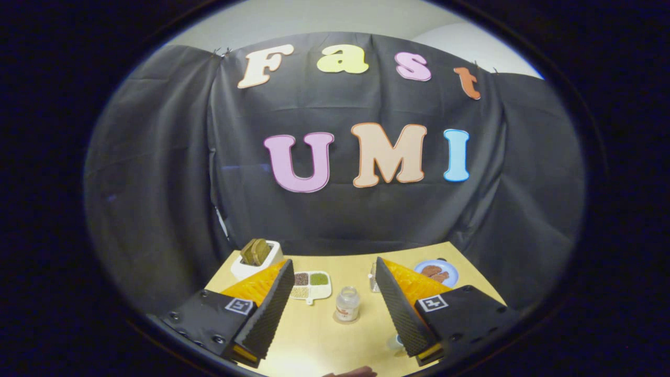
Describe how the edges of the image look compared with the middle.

The edges are dark, forming a black rounded border around the brighter wide-angle view.

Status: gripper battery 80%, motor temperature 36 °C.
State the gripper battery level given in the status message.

80%

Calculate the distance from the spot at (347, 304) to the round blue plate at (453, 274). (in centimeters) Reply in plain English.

Straight line: 46.6 cm.

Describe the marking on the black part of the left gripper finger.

It has a small square black-and-white marker on it.

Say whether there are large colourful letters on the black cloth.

Yes, large colourful letters are on the black cloth.

